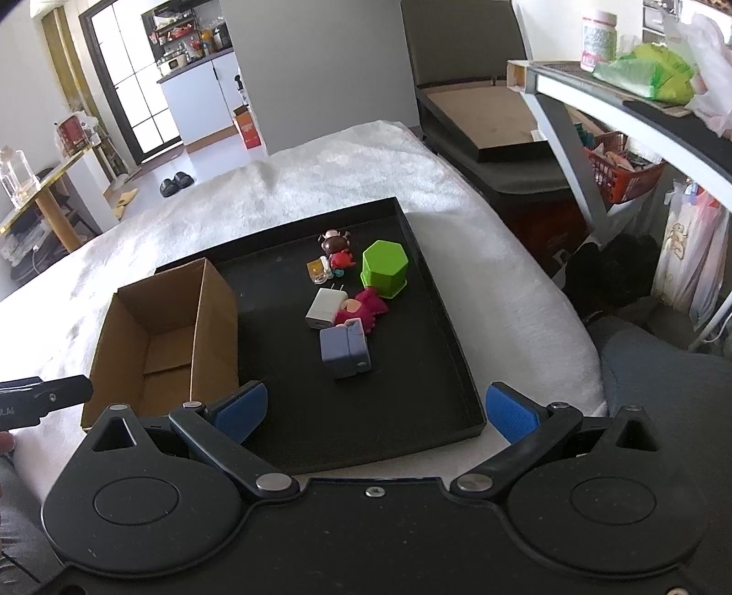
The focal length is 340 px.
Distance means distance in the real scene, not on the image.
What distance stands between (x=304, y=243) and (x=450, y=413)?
32.1 cm

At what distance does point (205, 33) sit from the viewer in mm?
1936

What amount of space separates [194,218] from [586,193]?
785mm

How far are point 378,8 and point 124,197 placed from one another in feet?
7.304

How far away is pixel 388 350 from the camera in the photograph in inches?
14.17

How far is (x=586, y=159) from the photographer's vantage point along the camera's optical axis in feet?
1.420

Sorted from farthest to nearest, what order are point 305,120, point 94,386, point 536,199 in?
point 305,120, point 536,199, point 94,386

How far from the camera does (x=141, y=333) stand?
1.255ft

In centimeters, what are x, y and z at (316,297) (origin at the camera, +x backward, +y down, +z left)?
(-42.1, -0.4, 7.4)

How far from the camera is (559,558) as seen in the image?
0.034 metres

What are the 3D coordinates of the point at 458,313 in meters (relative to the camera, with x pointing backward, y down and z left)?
(-0.372, 0.014, -0.092)

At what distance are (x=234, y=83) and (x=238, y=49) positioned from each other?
4.016ft

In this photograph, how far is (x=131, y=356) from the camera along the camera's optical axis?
1.140ft

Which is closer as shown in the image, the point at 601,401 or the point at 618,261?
the point at 601,401

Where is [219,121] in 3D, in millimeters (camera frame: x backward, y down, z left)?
(-2343, -1492, 1301)

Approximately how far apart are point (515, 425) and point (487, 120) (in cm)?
77.4

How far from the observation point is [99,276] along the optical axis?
60.4 centimetres

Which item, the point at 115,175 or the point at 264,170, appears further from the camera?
the point at 115,175

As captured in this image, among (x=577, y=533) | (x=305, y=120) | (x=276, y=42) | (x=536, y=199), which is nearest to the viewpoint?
(x=577, y=533)

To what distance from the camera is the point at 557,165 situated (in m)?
0.585

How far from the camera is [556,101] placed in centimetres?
34.4

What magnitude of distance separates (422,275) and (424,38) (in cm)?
74.0

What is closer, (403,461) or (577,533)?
(577,533)
